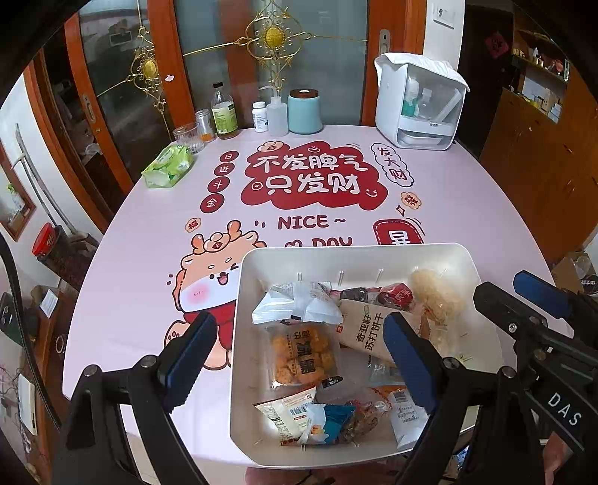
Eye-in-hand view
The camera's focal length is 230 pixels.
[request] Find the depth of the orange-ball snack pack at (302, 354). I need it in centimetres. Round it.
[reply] About 24 cm.
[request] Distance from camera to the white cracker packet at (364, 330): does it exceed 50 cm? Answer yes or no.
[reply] No.
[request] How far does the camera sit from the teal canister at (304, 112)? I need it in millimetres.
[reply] About 585 mm.
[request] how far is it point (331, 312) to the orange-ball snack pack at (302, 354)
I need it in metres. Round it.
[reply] About 0.06 m.
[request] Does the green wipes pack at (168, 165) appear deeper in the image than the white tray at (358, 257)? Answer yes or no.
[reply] Yes.
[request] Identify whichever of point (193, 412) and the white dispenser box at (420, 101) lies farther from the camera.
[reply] The white dispenser box at (420, 101).
